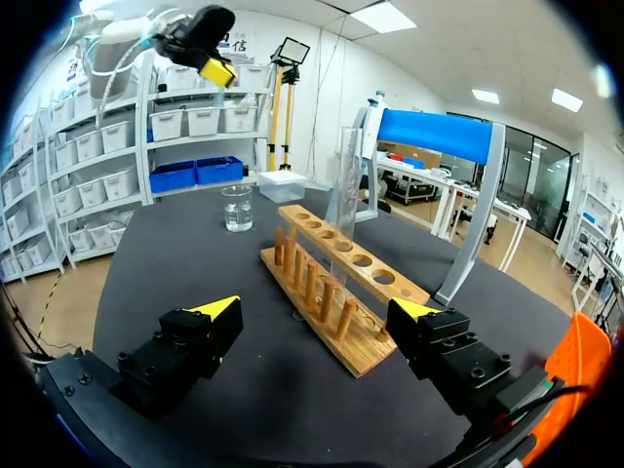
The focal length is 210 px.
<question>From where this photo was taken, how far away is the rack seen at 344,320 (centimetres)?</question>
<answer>17.3 cm</answer>
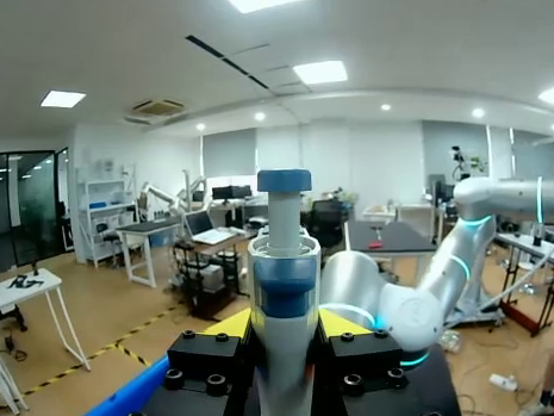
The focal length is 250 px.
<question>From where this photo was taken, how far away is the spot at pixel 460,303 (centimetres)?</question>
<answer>183.0 cm</answer>
